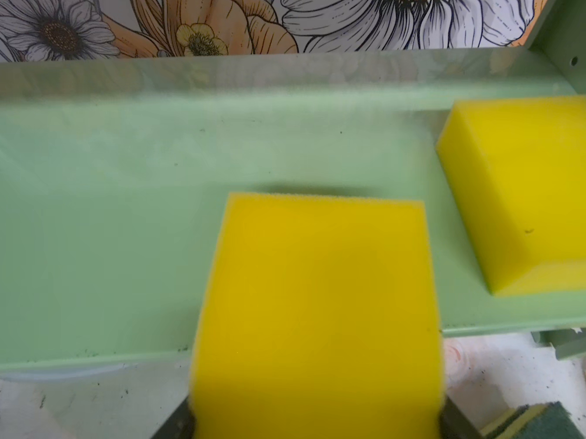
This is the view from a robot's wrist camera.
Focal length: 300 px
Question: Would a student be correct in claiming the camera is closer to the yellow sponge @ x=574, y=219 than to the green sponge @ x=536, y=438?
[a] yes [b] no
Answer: [a] yes

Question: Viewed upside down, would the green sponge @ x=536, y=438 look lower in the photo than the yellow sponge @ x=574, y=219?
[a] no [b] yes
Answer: [a] no

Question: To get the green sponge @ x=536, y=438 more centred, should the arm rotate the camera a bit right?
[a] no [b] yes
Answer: [b] yes

